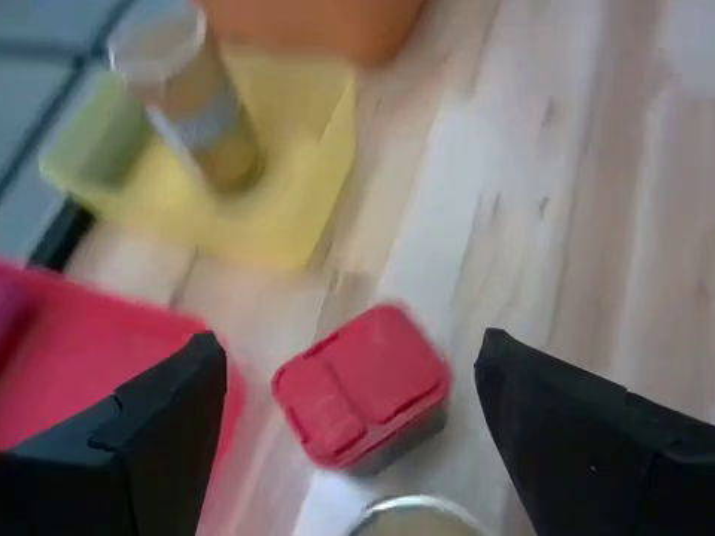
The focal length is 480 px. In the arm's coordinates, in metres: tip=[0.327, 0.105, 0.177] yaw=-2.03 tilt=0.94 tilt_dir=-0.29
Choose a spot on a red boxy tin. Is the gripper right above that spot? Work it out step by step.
Red boxy tin: at (362, 389)
Going straight down, the gripper lands at: (390, 453)
Error right in the image ≈ -0.008 m
Error up in the image ≈ 0.022 m
Image right, in the arm's axes = (cos(yaw), sin(yaw)) = (cos(-2.03), sin(-2.03)) = (-0.443, -0.896)
Image up, in the arm's axes = (-sin(yaw), cos(yaw)) = (0.896, -0.443)
Move = error right × image right + error up × image up = -0.008 × (-0.443, -0.896) + 0.022 × (0.896, -0.443) = (0.023, -0.003) m
Target = tip + move = (0.327, 0.105) + (0.023, -0.003) = (0.350, 0.102) m
Length of the move = √(0.023² + (-0.003)²) = 0.023 m
Lined up (within 0.02 m)? 0.023 ≥ 0.02, so no
